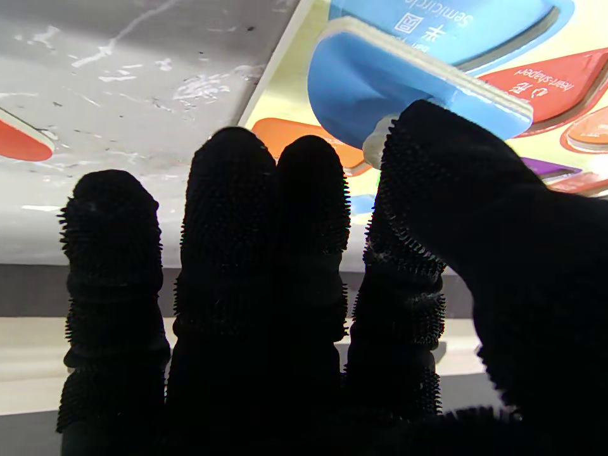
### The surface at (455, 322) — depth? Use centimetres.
65.8 cm

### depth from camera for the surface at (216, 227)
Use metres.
0.083 m

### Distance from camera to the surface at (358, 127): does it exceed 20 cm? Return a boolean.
false

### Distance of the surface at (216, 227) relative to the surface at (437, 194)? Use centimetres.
4.9 cm

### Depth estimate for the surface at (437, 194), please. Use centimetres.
6.9 cm

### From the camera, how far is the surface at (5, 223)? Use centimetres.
22.7 cm

